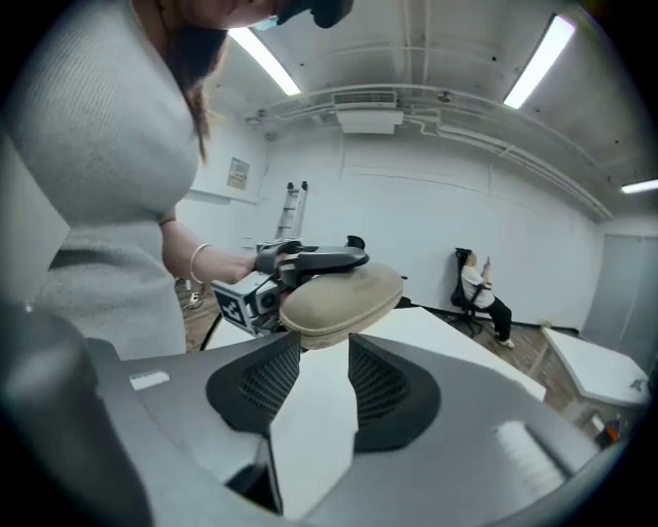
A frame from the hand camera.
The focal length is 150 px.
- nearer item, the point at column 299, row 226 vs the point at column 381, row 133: point at column 381, row 133
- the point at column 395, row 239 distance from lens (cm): 227
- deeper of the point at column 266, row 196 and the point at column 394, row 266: point at column 266, row 196
